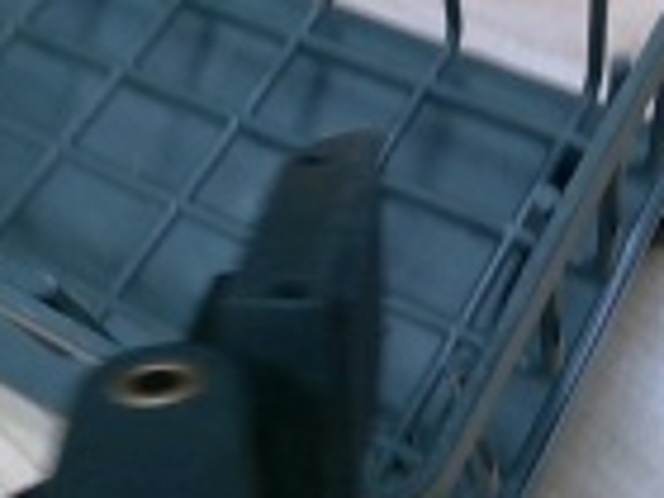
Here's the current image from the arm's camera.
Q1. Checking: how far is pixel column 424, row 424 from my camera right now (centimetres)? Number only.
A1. 17.4

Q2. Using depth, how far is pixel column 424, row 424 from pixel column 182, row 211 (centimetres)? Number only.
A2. 6.3

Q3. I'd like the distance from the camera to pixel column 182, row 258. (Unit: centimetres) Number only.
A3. 20.1

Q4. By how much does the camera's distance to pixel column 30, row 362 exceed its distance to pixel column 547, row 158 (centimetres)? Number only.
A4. 3.0

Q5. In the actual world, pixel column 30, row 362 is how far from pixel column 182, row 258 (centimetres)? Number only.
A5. 4.1

